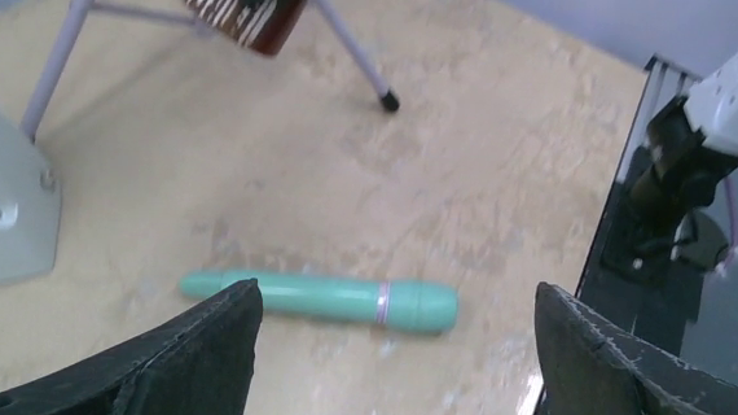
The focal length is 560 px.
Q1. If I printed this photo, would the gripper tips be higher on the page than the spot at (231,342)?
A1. Yes.

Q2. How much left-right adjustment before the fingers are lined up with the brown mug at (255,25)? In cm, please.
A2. 8.6 centimeters to the left, roughly.

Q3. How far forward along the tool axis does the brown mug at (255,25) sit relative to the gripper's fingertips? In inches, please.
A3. Approx. 7.8 inches.

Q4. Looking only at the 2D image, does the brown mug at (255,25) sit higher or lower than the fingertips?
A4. In the 2D image, the brown mug at (255,25) appears higher than the fingertips.

